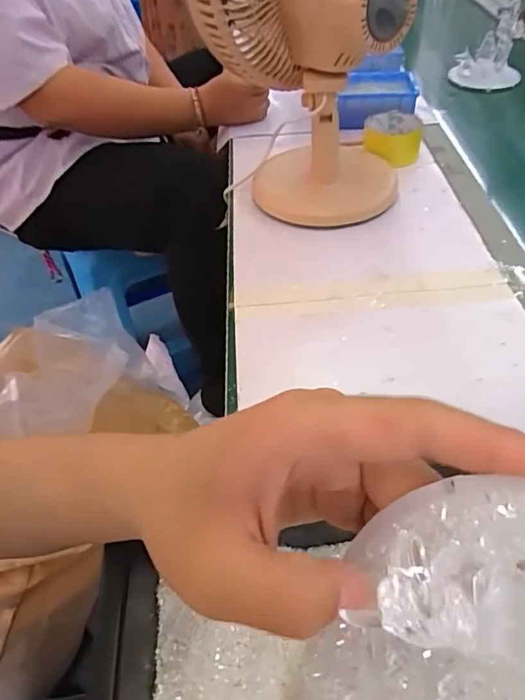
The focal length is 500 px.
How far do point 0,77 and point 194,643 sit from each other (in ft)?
2.644

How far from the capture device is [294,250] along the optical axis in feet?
2.079

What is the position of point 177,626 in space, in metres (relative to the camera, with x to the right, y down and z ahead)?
(-0.046, 0.153, 0.270)

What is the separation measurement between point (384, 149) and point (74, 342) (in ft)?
1.651

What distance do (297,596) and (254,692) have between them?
0.517 feet

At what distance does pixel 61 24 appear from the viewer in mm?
801

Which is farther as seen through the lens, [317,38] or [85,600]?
[85,600]

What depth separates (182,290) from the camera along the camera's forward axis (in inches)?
44.80

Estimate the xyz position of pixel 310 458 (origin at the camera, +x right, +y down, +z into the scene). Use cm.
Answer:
(1.5, 3.3, 14.9)

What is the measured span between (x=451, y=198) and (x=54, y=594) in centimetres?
74.1

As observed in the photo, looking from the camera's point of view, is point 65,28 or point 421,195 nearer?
point 421,195

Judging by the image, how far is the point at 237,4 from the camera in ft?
1.772

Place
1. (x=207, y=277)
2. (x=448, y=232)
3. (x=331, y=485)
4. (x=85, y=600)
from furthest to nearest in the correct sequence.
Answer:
(x=207, y=277) > (x=85, y=600) > (x=448, y=232) > (x=331, y=485)

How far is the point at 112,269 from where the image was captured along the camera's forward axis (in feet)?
3.695

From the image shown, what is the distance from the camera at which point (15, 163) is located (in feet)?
2.947

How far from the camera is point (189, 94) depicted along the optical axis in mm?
825

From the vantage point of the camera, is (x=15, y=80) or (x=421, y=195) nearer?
(x=421, y=195)

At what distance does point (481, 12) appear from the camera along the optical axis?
59.16 inches

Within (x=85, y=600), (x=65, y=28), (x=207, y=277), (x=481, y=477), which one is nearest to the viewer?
(x=481, y=477)

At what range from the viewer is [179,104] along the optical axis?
82.9cm

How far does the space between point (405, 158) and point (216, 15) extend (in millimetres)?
310

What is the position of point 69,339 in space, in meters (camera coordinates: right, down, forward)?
(-0.255, -0.011, 0.703)

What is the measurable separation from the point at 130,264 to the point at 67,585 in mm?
657
